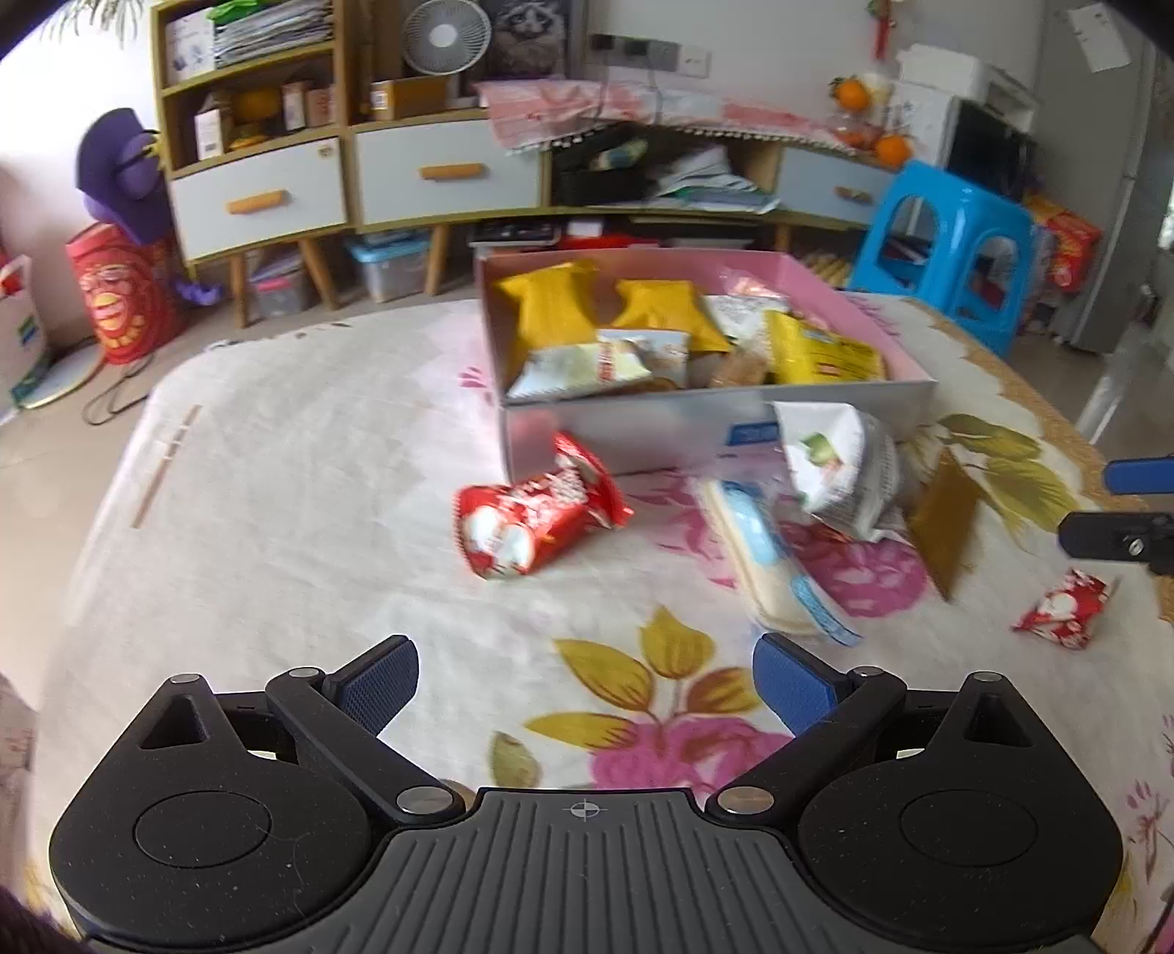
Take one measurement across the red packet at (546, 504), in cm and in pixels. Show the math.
True size ≈ 7.1 cm
Edge pixels: (462, 554), (605, 471)
Apparent size = √((605 - 462)² + (554 - 471)²) = 165 px
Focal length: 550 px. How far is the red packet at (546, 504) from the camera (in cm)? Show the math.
Depth = focal length × true size / apparent size = 550 × 7.1 / 165 = 23.7 cm
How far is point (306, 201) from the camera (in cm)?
84.9
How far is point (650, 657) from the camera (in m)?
0.20
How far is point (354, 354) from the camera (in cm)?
34.5
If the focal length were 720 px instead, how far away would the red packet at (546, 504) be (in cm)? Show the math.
Depth = focal length × true size / apparent size = 720 × 7.1 / 165 = 31.0 cm
